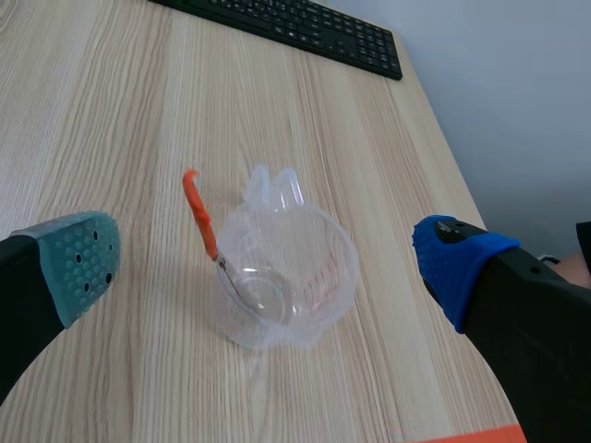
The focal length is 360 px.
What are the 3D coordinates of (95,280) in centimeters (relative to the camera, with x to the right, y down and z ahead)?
(-5.6, 1.7, 9.8)

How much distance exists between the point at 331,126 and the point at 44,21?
0.324 m

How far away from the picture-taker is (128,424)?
0.718ft

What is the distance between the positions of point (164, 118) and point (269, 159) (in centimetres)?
11.1

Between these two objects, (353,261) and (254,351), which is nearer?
(353,261)

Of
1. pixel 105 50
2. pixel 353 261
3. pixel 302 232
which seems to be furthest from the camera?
pixel 105 50

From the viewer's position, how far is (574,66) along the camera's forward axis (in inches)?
22.24

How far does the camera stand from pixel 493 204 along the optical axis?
759mm

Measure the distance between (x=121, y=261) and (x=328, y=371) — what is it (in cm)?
18.0

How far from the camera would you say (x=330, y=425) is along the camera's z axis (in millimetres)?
262

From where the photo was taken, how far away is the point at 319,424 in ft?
0.855

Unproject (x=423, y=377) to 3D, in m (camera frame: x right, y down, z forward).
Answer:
(0.106, 0.138, 0.313)

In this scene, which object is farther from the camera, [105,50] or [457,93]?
[457,93]

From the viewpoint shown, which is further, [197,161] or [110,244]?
[197,161]

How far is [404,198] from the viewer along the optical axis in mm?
430

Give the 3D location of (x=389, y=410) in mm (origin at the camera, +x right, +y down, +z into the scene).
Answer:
(70, 152, 286)

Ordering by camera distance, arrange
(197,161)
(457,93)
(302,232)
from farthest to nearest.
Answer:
1. (457,93)
2. (197,161)
3. (302,232)

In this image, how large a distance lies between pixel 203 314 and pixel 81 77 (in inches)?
10.37

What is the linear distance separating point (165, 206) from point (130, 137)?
81 millimetres

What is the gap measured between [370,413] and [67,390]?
0.211m

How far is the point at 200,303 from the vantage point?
0.903 ft

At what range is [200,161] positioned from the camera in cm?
34.7

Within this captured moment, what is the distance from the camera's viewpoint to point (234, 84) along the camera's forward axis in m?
0.425
